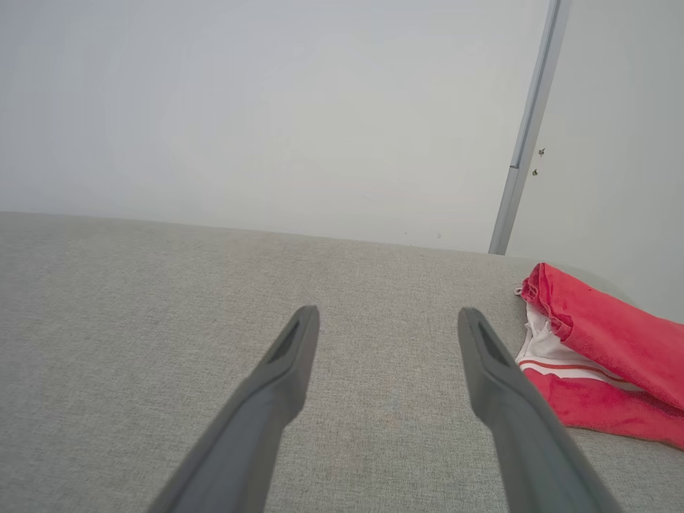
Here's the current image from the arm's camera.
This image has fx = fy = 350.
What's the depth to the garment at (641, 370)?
0.224 metres
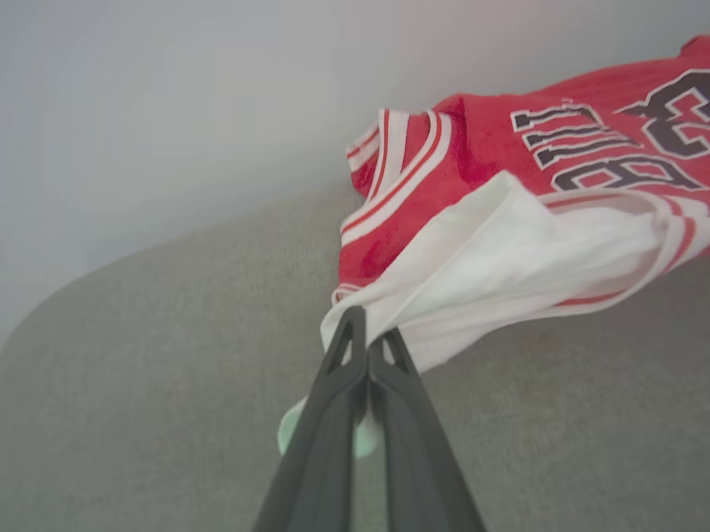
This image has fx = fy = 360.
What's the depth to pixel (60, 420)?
0.225 metres
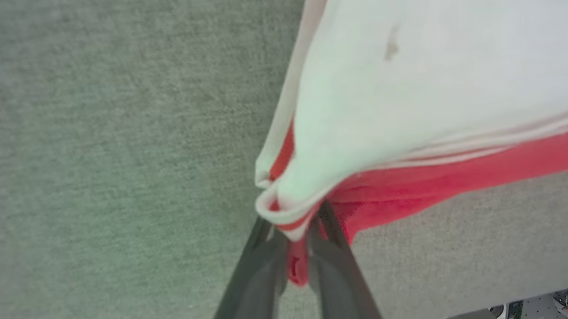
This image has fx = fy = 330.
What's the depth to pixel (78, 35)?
0.069 metres
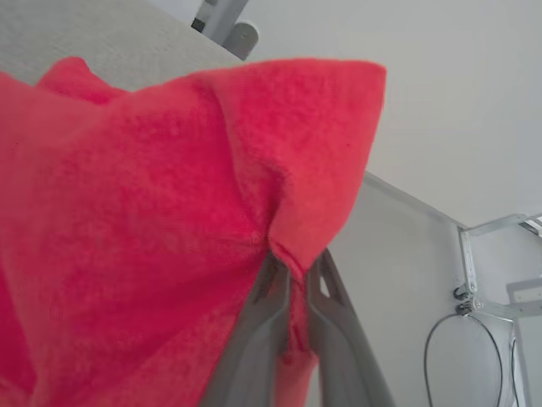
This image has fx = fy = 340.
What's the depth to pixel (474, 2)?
0.486 metres
